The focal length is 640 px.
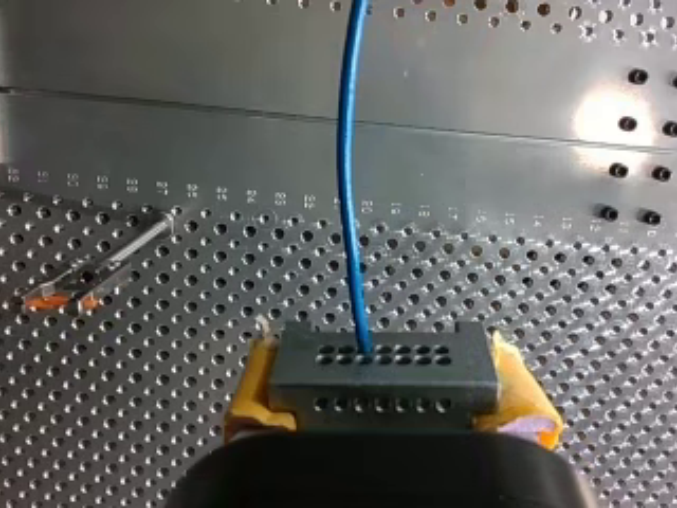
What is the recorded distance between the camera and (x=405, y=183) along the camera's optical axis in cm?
43.6

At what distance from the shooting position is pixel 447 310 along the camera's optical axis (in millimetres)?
460

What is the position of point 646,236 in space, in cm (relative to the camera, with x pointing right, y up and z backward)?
(21.6, 1.3, -43.8)

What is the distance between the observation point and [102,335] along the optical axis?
476 millimetres

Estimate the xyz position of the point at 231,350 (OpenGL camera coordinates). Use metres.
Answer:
(-0.079, -0.072, -0.478)

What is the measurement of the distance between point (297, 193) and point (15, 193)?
19.1 centimetres

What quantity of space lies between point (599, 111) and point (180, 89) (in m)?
0.275

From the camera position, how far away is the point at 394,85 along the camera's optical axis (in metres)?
0.418

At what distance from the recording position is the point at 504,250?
448 mm

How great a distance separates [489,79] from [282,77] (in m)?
0.135

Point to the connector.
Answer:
[383, 371]

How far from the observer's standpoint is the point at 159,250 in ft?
1.506

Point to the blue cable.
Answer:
[350, 180]

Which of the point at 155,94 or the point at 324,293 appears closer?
the point at 155,94

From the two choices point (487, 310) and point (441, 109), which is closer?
point (441, 109)

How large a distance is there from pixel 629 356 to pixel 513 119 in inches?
7.83

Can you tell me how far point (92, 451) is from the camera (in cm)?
50.4

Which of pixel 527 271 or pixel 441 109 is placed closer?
pixel 441 109

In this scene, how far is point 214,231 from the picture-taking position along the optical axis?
1.481 feet
